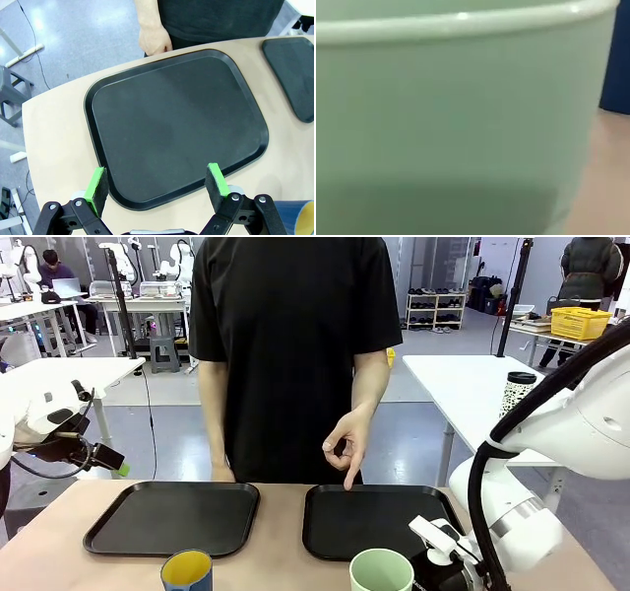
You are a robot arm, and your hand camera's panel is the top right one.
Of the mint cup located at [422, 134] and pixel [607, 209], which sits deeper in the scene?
Pixel [607, 209].
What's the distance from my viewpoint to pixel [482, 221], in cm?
6.7 centimetres.
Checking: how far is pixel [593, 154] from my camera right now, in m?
0.305 metres.
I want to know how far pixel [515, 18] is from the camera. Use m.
0.051 metres.
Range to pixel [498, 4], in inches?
4.6 inches.
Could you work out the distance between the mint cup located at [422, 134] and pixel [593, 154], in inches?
10.7 inches.
